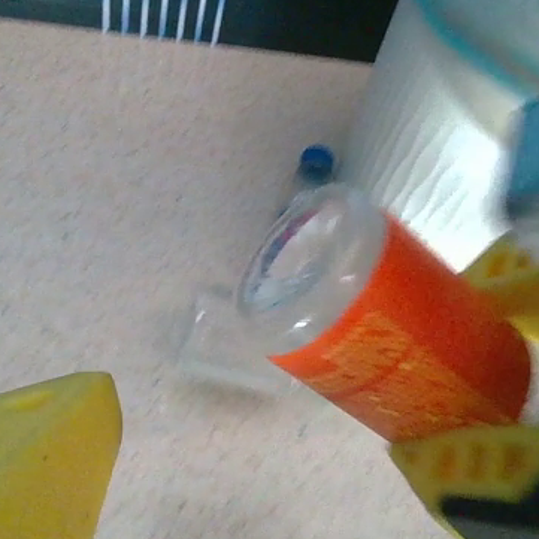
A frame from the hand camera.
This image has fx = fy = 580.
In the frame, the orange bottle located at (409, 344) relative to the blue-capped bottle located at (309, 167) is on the right.
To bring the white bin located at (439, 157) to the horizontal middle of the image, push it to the left.
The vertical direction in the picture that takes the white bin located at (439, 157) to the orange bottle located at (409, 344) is down.
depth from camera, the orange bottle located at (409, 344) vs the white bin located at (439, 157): closer
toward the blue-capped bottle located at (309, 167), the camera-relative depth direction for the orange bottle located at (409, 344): farther
